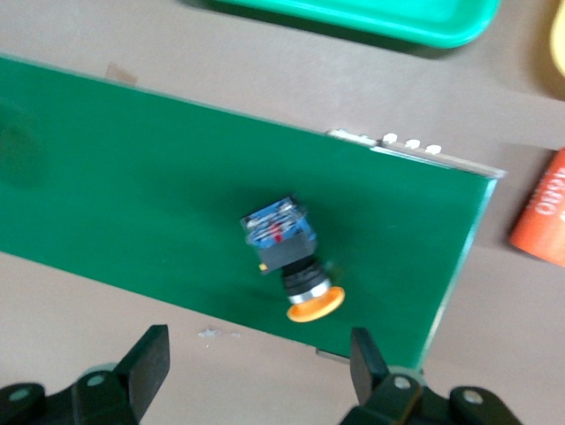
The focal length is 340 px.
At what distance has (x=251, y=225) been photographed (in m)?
0.216

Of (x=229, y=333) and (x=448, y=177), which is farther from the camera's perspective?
(x=229, y=333)

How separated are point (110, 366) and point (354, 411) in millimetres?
368

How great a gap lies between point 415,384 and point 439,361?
252mm

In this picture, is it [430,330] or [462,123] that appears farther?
[462,123]

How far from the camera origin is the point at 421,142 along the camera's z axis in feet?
0.907

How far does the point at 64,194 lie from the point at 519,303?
0.381m

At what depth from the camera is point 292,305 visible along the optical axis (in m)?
0.246

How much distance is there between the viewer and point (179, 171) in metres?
0.236

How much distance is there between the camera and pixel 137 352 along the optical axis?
0.411ft

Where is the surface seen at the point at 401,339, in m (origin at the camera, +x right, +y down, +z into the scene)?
(0.086, 0.091, 0.243)

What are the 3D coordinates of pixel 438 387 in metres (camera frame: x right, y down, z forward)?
(0.149, 0.167, 0.322)

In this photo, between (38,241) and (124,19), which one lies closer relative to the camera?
(38,241)

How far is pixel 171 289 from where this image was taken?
256 mm

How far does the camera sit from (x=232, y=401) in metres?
0.360

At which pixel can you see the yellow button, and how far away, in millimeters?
(287, 257), 212 millimeters

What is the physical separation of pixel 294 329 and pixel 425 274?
10.0 cm

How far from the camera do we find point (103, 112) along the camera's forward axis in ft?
0.770
